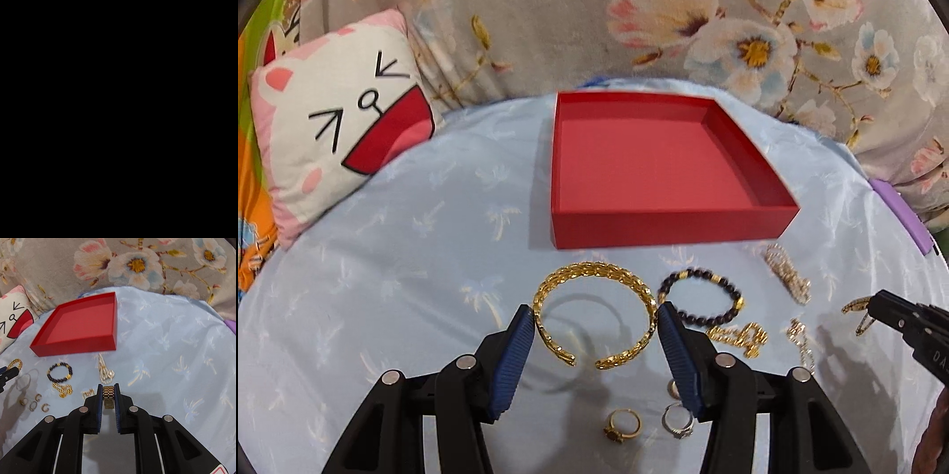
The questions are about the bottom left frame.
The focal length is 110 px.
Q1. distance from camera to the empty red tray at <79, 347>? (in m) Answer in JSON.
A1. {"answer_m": 0.244}

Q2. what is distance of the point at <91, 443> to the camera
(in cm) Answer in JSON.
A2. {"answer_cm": 12.3}

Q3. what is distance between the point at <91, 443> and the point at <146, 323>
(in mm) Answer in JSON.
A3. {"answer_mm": 310}

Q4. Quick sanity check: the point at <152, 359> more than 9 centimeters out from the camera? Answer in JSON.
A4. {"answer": true}

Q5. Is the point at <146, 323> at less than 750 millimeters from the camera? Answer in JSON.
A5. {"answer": true}

